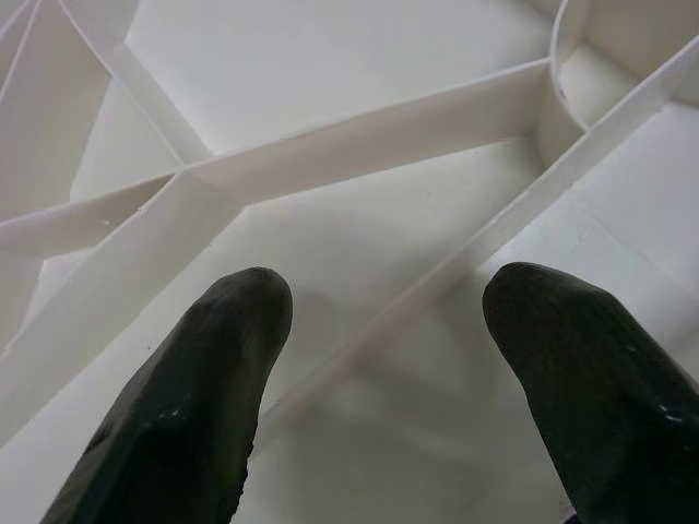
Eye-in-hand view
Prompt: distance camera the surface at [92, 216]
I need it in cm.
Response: 16 centimeters

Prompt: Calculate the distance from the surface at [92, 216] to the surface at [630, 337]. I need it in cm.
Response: 16 centimeters

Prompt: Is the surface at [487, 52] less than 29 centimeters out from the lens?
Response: yes

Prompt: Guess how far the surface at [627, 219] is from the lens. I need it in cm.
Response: 11 centimeters

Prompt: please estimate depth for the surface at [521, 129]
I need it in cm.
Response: 12 centimeters

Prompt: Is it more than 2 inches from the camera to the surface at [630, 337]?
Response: yes

